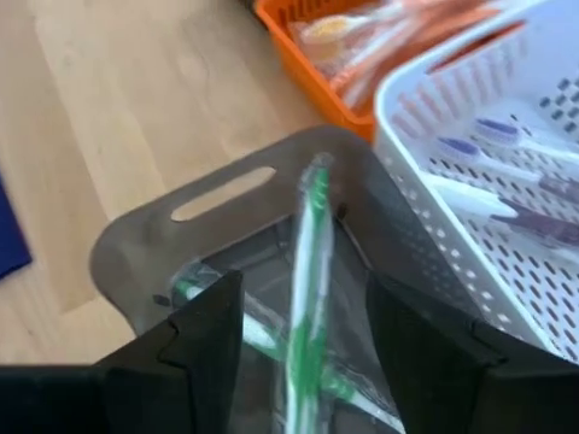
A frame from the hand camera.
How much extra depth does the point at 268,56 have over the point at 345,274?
2.4 inches.
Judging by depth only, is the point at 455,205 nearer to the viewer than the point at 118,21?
Yes.
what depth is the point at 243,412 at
8.5 inches.
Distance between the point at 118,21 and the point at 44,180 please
5.9 inches.
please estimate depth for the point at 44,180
10.7 inches.
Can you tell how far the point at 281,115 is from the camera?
11.2 inches.
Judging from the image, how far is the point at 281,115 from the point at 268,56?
2.2 inches.
